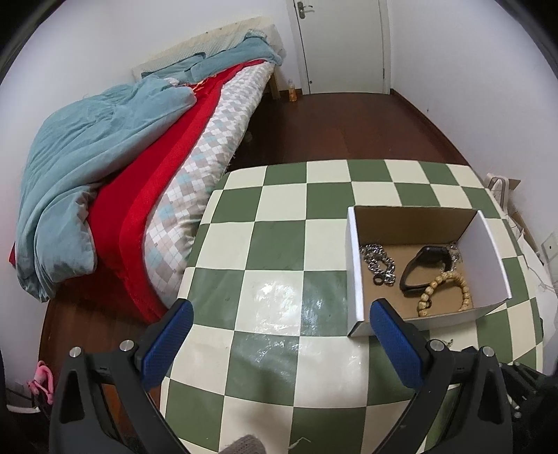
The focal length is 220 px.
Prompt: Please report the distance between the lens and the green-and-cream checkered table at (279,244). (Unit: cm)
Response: Looks like 28.6 cm.

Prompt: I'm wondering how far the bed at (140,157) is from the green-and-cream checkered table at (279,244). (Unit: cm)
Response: Roughly 46.4 cm in a straight line.

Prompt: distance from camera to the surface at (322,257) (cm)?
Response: Roughly 26.4 cm from the viewpoint.

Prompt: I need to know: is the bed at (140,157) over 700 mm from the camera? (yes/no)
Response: No

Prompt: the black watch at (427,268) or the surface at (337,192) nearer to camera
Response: The nearer one is the black watch at (427,268).

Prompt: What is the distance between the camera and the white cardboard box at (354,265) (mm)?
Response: Around 174 mm.

